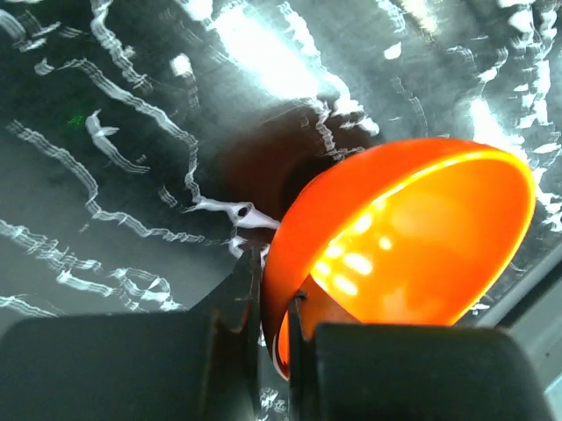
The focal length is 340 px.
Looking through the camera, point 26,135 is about five inches away.
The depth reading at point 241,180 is six inches.
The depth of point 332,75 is six inches.
